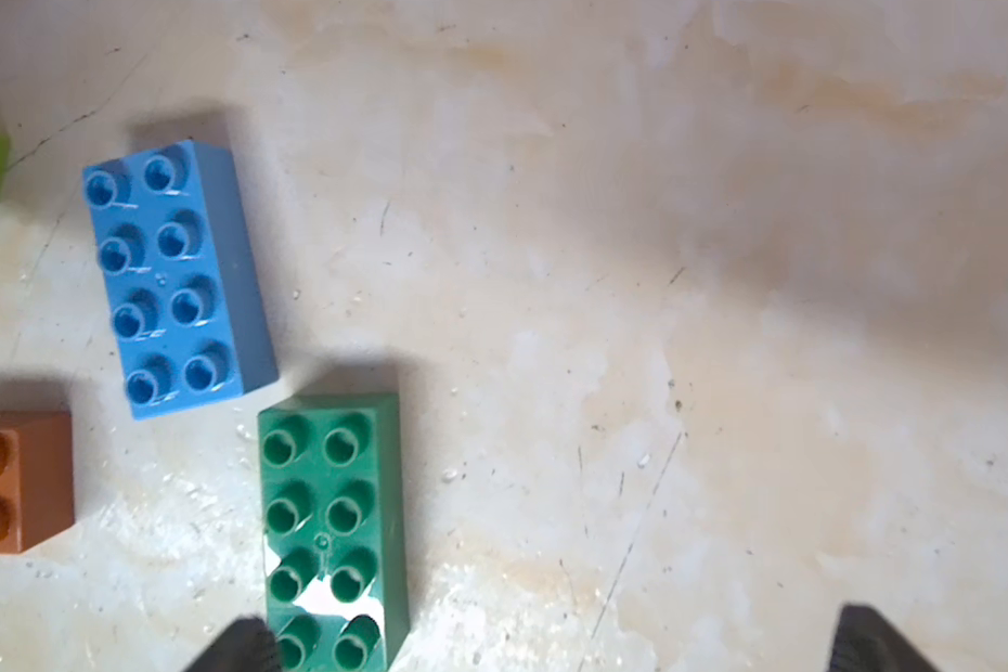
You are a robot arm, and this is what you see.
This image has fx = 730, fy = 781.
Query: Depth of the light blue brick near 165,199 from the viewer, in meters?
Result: 0.192 meters from the camera.
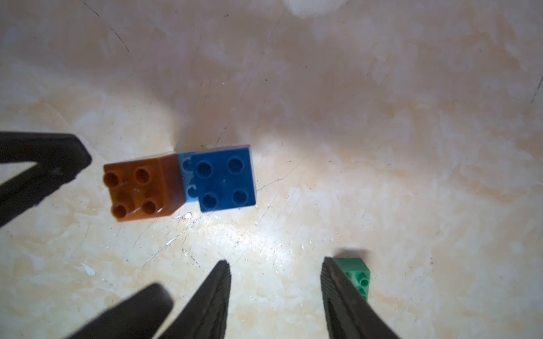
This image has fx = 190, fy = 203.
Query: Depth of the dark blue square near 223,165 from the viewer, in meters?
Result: 0.100 meters from the camera.
